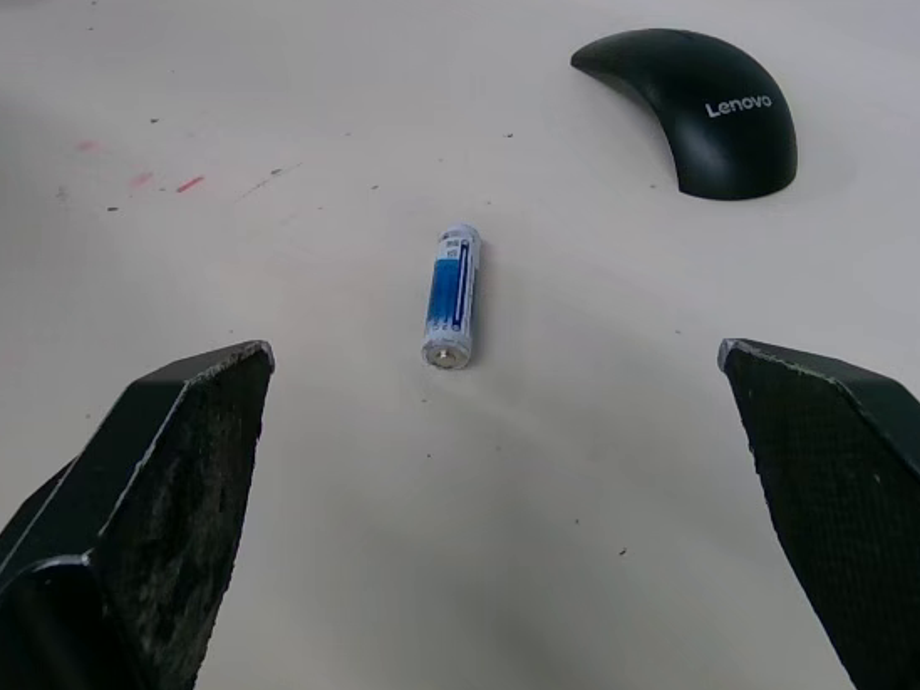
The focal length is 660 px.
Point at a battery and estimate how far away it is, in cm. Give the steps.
Location: (453, 295)
Opposite edges: (429, 294), (474, 298)
Apparent size = √((474 - 429)² + (298 - 294)²) = 45 px
Actual size ≈ 1.3 cm
Depth = focal length · actual size / apparent size = 660 · 1.3 / 45 = 19.1 cm
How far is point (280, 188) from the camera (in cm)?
24.0
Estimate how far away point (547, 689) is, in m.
0.12
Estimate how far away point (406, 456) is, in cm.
16.6
